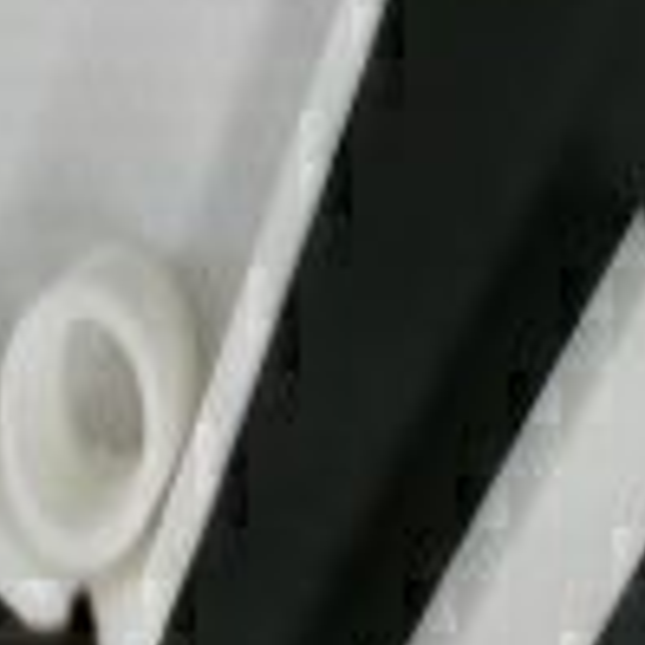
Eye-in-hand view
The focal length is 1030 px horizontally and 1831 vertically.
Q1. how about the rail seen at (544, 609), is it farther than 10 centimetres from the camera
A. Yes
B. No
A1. A. Yes

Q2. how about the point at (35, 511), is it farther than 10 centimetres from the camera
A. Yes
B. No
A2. A. Yes

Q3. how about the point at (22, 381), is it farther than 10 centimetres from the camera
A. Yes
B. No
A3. A. Yes

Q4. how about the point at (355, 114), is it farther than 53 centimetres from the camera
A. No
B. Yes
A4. A. No

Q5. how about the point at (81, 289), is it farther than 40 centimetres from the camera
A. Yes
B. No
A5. B. No

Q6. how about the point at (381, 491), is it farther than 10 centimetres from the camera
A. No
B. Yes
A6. B. Yes

